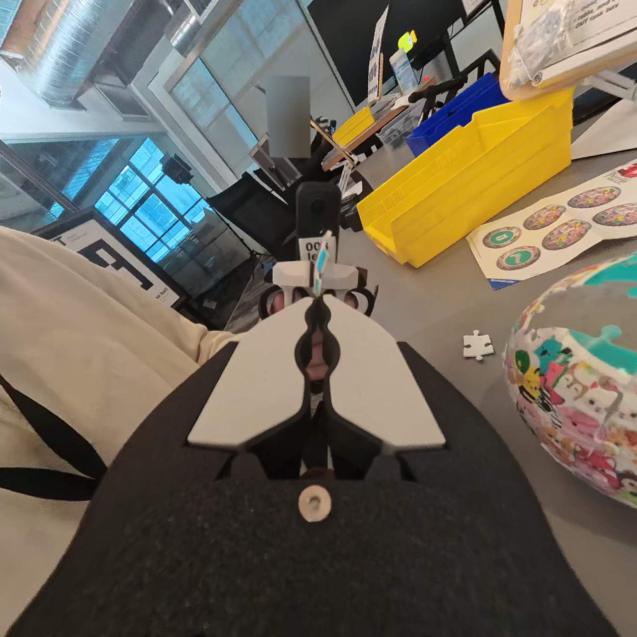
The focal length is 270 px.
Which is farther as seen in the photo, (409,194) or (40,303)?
(409,194)

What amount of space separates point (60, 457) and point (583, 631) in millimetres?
312

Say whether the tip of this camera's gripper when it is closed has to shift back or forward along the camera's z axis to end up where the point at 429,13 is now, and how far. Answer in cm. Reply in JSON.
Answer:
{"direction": "forward", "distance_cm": 247.8}

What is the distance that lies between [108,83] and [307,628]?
18.086ft

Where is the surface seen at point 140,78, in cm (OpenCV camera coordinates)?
(-263.0, -353.5, 394.1)

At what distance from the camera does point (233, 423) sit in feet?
0.221

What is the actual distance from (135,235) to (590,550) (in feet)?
18.132

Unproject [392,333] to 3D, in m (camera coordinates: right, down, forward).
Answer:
(0.107, 0.022, 0.384)

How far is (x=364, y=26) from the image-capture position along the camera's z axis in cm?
270.6

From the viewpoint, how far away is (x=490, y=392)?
0.812 ft

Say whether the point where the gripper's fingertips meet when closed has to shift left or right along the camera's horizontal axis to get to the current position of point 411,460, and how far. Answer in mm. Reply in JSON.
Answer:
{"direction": "right", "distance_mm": 22}

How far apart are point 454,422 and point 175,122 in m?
5.882

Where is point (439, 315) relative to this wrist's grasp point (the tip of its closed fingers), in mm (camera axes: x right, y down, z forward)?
(161, 5, 210)

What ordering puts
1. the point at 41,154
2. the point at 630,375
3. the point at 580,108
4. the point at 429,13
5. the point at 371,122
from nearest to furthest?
the point at 630,375, the point at 580,108, the point at 371,122, the point at 429,13, the point at 41,154

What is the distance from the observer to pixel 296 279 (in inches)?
6.20

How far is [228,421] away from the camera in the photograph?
0.068 m

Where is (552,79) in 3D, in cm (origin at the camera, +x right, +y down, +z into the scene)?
(29.7, -30.4, 33.9)

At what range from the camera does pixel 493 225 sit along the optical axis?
407 millimetres

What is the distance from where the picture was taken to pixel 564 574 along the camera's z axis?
4.4cm

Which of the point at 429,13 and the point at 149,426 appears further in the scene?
the point at 429,13

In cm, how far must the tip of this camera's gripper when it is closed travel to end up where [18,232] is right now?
39.6

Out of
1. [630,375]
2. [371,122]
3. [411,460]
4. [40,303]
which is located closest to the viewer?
[411,460]

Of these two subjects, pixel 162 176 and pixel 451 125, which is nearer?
pixel 451 125

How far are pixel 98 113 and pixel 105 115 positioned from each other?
3.60 inches

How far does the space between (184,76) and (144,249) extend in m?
2.747

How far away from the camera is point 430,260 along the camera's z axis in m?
0.452

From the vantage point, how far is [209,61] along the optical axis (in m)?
4.017
